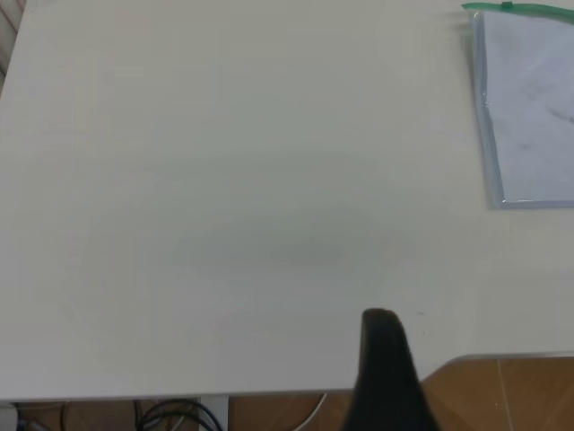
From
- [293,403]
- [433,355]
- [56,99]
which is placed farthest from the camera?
[293,403]

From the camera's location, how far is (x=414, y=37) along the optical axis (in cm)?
60.4

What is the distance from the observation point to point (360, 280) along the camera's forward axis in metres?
0.49

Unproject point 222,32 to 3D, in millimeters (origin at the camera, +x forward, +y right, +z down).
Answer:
(613, -78, -210)

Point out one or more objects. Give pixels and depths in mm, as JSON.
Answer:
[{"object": "wooden floor", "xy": [511, 396], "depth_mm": 1172}]

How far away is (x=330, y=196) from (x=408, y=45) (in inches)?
8.03

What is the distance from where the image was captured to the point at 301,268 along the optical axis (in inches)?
19.36

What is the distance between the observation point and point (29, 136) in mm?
558

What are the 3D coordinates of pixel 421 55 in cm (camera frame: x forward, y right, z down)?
(59.3, 13.8, -17.9)

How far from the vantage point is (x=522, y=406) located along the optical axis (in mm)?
1163

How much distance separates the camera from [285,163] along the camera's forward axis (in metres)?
0.54

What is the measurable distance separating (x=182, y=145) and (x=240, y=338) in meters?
0.21

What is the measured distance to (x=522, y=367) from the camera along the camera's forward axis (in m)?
1.20

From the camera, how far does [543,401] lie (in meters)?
1.17

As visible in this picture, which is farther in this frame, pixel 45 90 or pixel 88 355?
pixel 45 90

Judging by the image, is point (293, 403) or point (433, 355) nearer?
point (433, 355)

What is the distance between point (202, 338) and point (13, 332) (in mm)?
162

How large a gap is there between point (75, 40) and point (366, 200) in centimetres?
36.8
